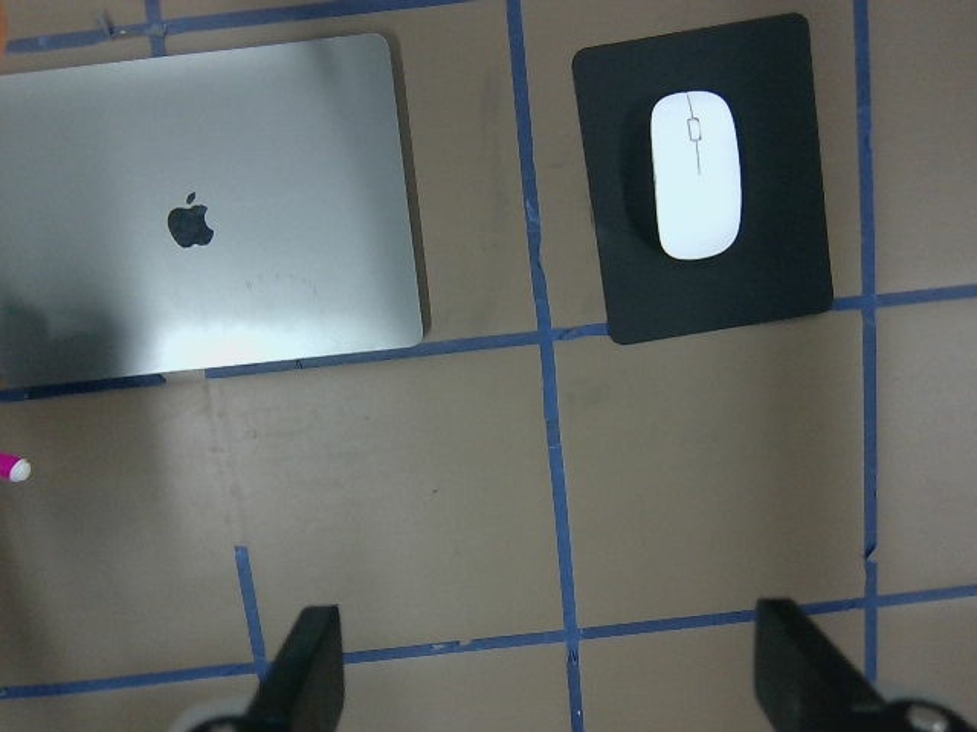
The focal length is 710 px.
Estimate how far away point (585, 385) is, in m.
0.53
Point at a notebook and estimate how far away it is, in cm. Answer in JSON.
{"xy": [205, 212], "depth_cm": 49.6}
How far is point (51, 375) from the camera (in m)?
0.51
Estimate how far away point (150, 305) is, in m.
0.51
